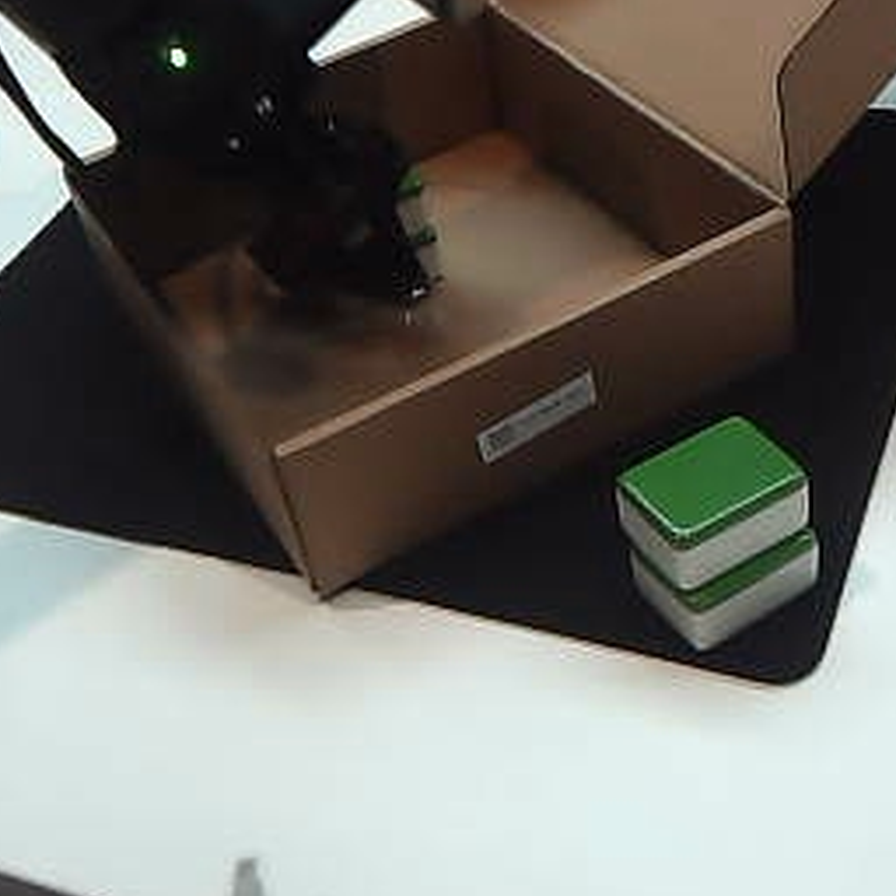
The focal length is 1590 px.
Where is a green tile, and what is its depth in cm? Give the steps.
Location: (705, 484)
Edges: (645, 515), (775, 447)
Span in pixels = sqrt((775 - 645)**2 + (515 - 447)**2) = 147 px
Physical span ~ 4.3 cm
Depth = focal length * physical span / span in pixels = 1590 * 4.3 / 147 = 46.5 cm
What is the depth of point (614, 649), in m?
0.46
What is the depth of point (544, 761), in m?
0.44
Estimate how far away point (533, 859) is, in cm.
41.6
